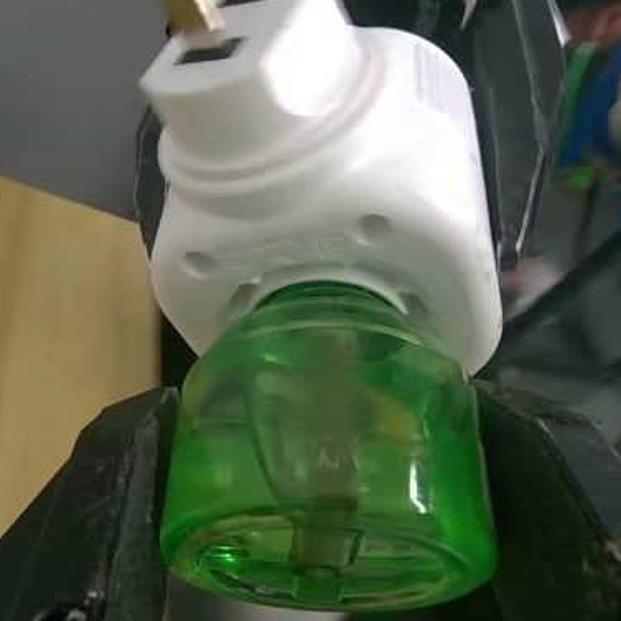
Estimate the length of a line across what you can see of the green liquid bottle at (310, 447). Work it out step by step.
Real size ≈ 3.8 cm
Edges: (174, 435), (484, 463)
Size in pixels = √((484 − 174)² + (463 − 435)²) = 311 px
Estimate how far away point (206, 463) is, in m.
0.074
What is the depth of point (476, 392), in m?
0.084
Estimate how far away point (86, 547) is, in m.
0.062
